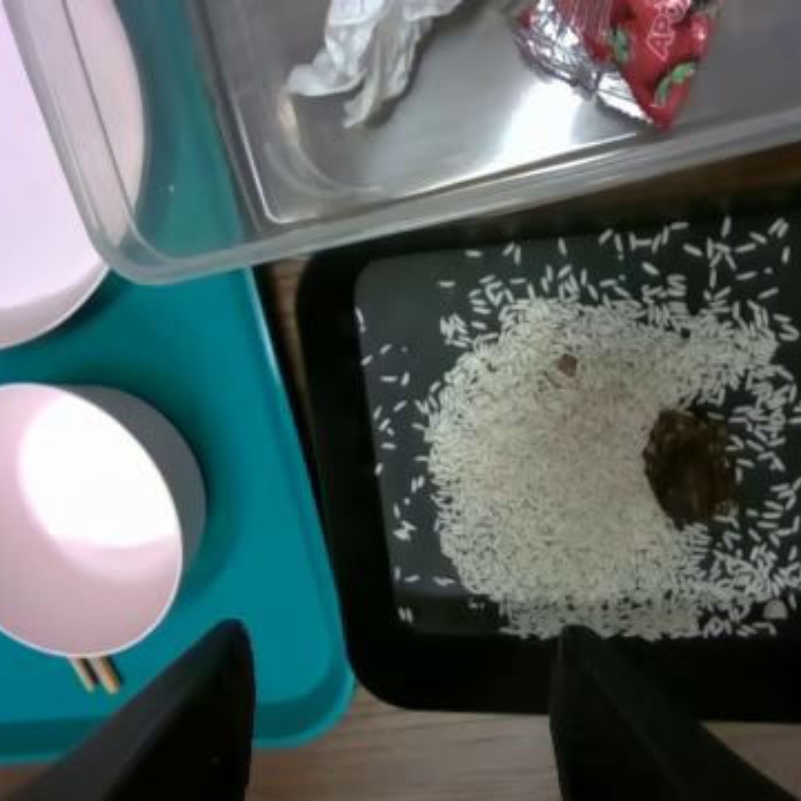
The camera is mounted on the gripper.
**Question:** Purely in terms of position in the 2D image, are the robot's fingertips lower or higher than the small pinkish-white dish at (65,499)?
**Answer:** Lower.

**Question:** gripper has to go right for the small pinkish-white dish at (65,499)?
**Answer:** Nope.

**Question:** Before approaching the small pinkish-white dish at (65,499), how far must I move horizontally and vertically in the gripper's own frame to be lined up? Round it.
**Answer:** 16 cm to the left; 11 cm down.

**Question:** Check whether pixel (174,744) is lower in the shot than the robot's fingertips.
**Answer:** Yep.

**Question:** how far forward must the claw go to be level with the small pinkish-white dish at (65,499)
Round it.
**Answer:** 21 cm.

